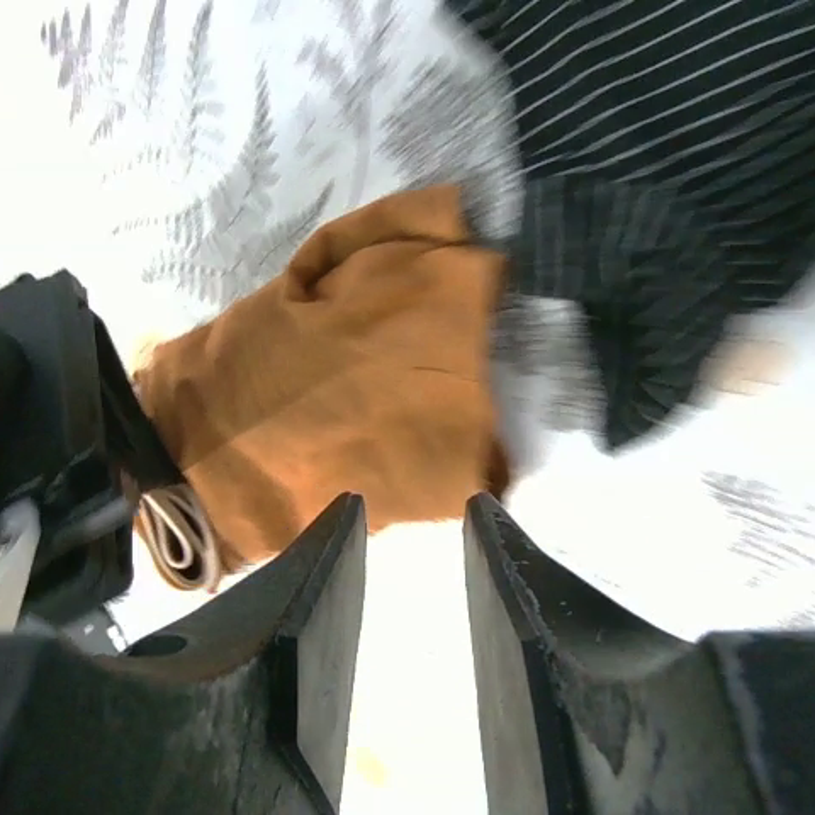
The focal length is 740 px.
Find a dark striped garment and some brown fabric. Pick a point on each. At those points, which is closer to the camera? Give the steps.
Dark striped garment: pixel (732, 119), depth ≈ 15.9 cm
Brown fabric: pixel (318, 398), depth ≈ 23.2 cm
Depths: 15.9 < 23.2
Closer to the camera: dark striped garment
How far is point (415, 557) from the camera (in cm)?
26.6
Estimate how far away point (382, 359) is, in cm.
21.7
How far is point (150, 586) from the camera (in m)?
0.35
